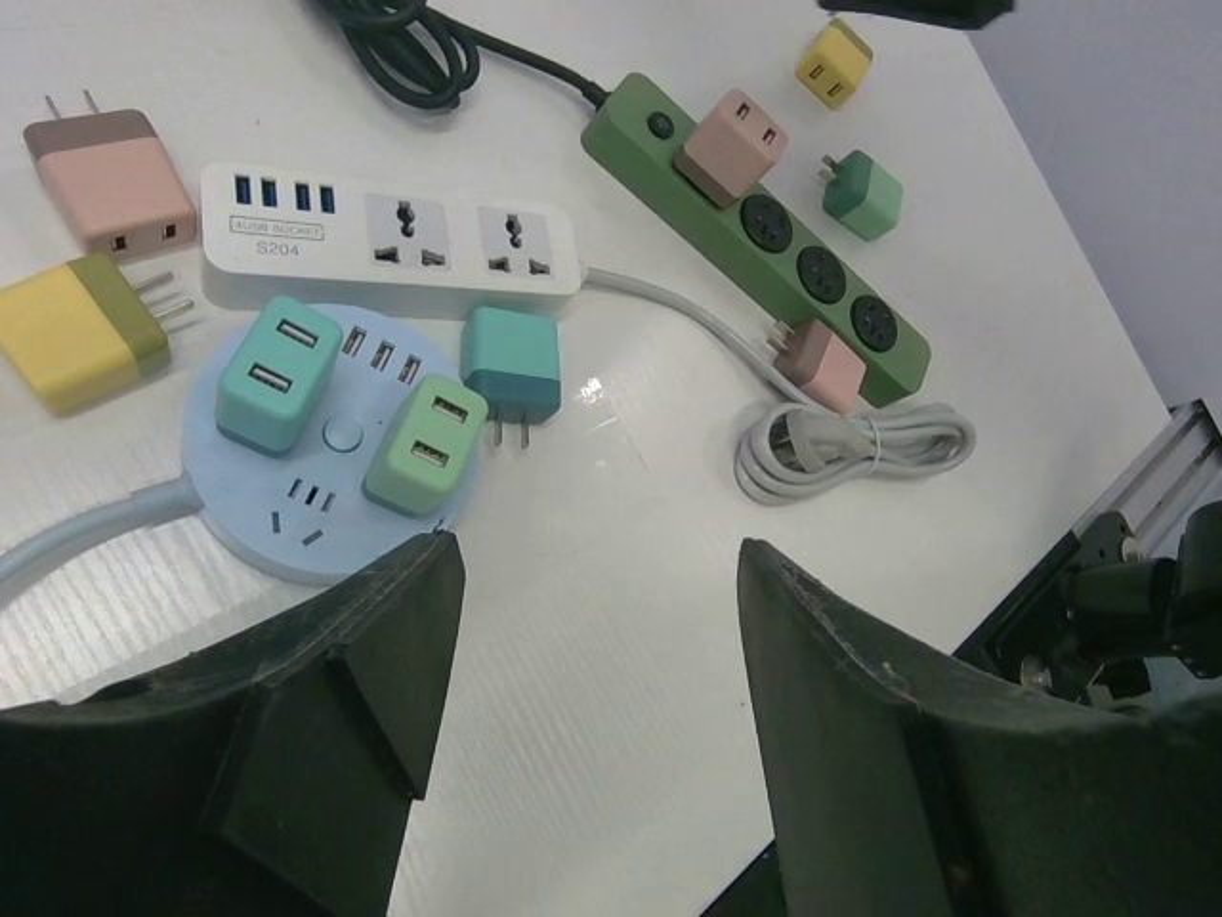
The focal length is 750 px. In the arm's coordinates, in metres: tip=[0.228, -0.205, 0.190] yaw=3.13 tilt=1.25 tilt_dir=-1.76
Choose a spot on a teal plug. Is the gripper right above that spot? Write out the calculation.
Teal plug: pixel (273, 381)
Spot straight below the gripper: (401, 624)
Error right in the picture ≈ -0.062 m
Error up in the picture ≈ 0.065 m
Picture right, in the arm's axes = (cos(yaw), sin(yaw)) = (cos(3.13), sin(3.13)) = (-1.000, 0.012)
Picture up, in the arm's axes = (-sin(yaw), cos(yaw)) = (-0.012, -1.000)
Move = error right × picture right + error up × picture up = -0.062 × (-1.000, 0.012) + 0.065 × (-0.012, -1.000) = (0.061, -0.066) m
Goal = tip + move = (0.228, -0.205) + (0.061, -0.066) = (0.289, -0.271) m
Length of the move = √(0.061² + (-0.066)²) = 0.090 m
Lined up (within 0.02 m)? 0.090 ≥ 0.02, so no
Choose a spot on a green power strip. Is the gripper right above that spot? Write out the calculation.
Green power strip: pixel (753, 239)
Spot straight below the gripper: (401, 624)
Error right in the picture ≈ 0.164 m
Error up in the picture ≈ 0.216 m
Picture right, in the arm's axes = (cos(yaw), sin(yaw)) = (cos(3.13), sin(3.13)) = (-1.000, 0.012)
Picture up, in the arm's axes = (-sin(yaw), cos(yaw)) = (-0.012, -1.000)
Move = error right × picture right + error up × picture up = 0.164 × (-1.000, 0.012) + 0.216 × (-0.012, -1.000) = (-0.167, -0.214) m
Goal = tip + move = (0.228, -0.205) + (-0.167, -0.214) = (0.061, -0.419) m
Length of the move = √((-0.167)² + (-0.214)²) = 0.271 m
Lined up (within 0.02 m)? 0.271 ≥ 0.02, so no
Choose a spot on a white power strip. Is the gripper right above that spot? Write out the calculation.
White power strip: pixel (308, 237)
Spot straight below the gripper: (401, 624)
Error right in the picture ≈ -0.059 m
Error up in the picture ≈ 0.144 m
Picture right, in the arm's axes = (cos(yaw), sin(yaw)) = (cos(3.13), sin(3.13)) = (-1.000, 0.012)
Picture up, in the arm's axes = (-sin(yaw), cos(yaw)) = (-0.012, -1.000)
Move = error right × picture right + error up × picture up = -0.059 × (-1.000, 0.012) + 0.144 × (-0.012, -1.000) = (0.057, -0.145) m
Goal = tip + move = (0.228, -0.205) + (0.057, -0.145) = (0.285, -0.350) m
Length of the move = √(0.057² + (-0.145)²) = 0.156 m
Lined up (within 0.02 m)? 0.156 ≥ 0.02, so no
